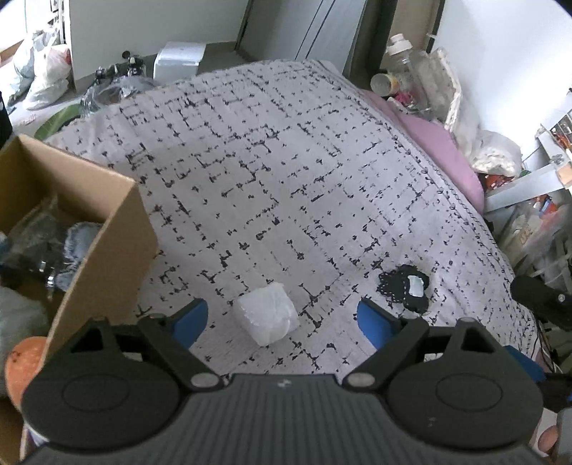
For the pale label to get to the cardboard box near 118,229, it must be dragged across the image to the left.
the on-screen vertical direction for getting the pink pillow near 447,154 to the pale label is down
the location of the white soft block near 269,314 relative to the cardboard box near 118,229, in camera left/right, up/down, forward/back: 8.3 centimetres to the right, 6.1 centimetres down and 6.2 centimetres forward
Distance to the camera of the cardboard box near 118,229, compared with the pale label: closer.
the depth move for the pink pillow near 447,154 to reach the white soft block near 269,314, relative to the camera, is closer
